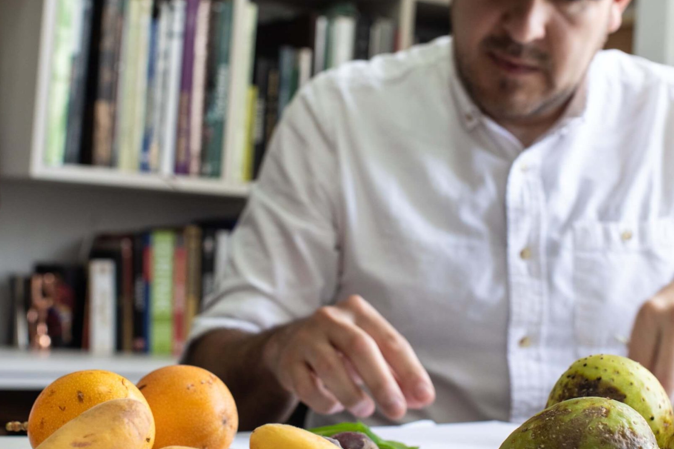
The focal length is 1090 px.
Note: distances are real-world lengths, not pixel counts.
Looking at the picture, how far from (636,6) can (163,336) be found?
122 centimetres

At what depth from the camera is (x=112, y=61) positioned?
217 centimetres

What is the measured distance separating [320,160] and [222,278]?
0.24 m

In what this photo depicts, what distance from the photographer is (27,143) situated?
212cm

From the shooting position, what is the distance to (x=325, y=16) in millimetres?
2451

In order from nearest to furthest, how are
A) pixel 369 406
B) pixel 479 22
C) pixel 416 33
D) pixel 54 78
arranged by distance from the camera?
pixel 369 406, pixel 479 22, pixel 54 78, pixel 416 33

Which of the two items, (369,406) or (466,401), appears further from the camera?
(466,401)

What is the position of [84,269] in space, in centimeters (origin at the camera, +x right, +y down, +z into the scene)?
(-53, 9, 233)

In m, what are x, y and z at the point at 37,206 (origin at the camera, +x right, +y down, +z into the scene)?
(-0.64, -0.04, 2.38)

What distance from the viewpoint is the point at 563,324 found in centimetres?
162

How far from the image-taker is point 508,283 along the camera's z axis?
5.27ft

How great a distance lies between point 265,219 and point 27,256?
911mm

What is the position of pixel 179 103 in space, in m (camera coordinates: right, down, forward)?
(-0.32, -0.25, 2.24)

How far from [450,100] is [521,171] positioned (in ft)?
0.58

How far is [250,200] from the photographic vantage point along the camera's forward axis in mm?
1712

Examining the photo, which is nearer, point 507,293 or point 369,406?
point 369,406

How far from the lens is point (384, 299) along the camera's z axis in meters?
1.63

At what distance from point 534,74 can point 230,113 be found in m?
0.88

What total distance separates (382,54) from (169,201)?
23.0 inches

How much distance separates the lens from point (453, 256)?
1.62 meters

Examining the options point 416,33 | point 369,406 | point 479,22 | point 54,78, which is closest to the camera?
point 369,406

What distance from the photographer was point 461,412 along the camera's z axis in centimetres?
159
